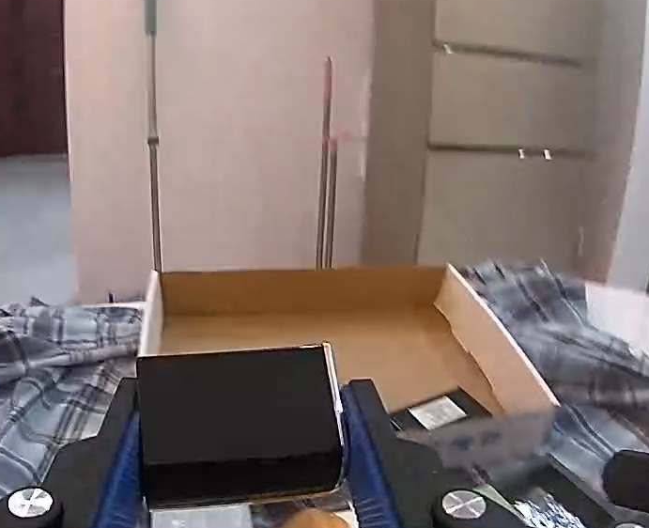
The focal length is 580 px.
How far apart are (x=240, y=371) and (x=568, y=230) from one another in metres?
1.664

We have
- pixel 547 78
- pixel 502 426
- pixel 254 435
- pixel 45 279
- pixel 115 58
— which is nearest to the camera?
pixel 254 435

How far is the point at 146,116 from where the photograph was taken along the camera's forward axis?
5.388ft

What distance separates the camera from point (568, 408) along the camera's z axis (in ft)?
1.238

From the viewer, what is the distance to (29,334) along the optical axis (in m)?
0.391

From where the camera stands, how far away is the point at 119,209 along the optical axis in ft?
5.657

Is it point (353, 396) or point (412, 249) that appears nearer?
point (353, 396)

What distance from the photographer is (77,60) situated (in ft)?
5.007

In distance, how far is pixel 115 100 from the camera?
1.602m

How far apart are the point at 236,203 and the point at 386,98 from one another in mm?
574

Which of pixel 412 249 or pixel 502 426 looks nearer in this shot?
pixel 502 426

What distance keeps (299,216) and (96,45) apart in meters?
0.840

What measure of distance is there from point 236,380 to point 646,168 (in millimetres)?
1938

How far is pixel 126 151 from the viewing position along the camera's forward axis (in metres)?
1.664

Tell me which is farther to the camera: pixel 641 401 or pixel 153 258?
pixel 153 258

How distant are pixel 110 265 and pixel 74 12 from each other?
81.7 centimetres

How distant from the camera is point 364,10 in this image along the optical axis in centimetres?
168.8

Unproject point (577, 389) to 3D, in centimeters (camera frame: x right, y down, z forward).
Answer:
(18.7, 9.1, 38.8)

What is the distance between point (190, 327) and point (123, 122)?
54.45 inches

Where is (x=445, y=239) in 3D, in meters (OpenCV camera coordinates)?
(0.321, -0.064, 1.505)

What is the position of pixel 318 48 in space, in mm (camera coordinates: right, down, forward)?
(-6, -662, 1698)

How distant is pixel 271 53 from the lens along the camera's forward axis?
1670 millimetres

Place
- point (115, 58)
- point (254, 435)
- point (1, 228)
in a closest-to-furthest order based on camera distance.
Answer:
point (254, 435), point (115, 58), point (1, 228)
